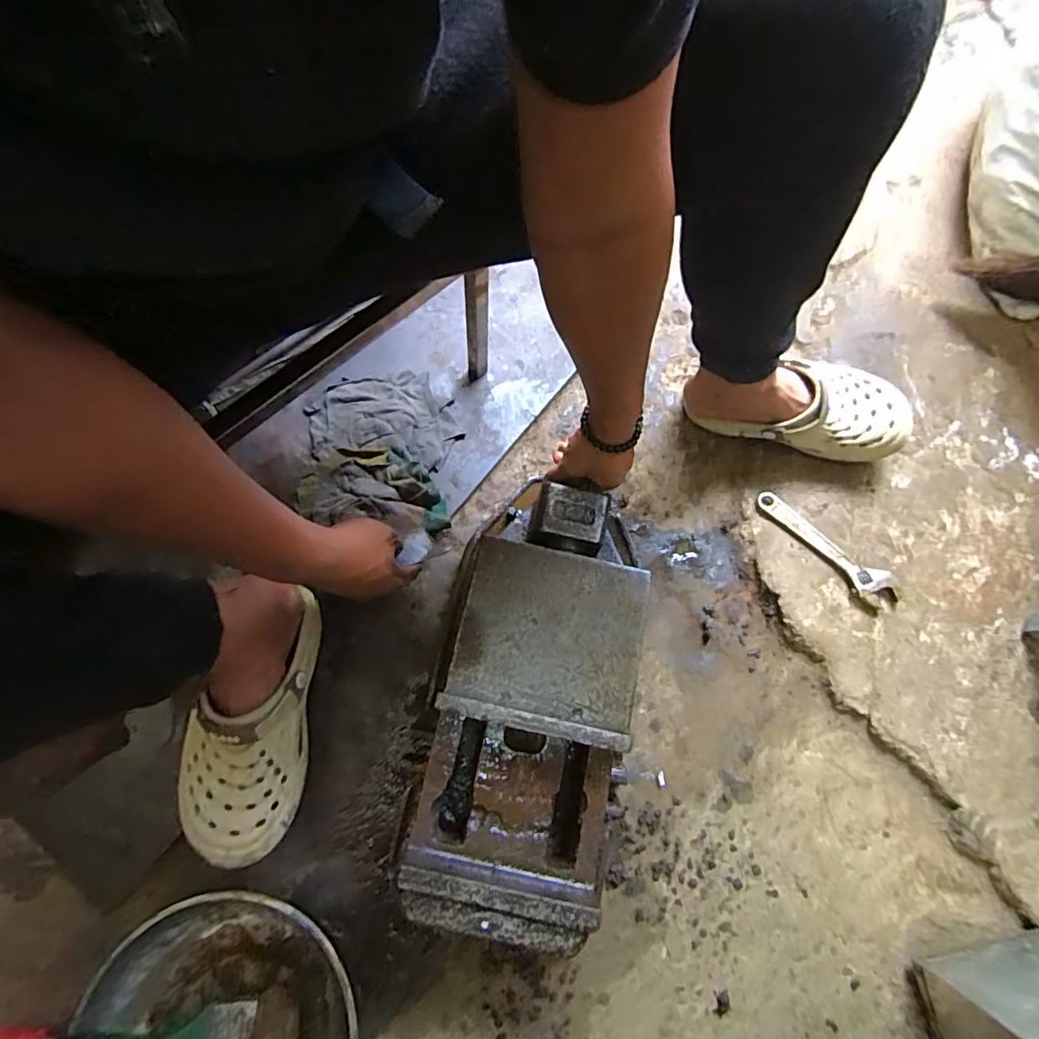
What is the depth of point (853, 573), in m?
0.642
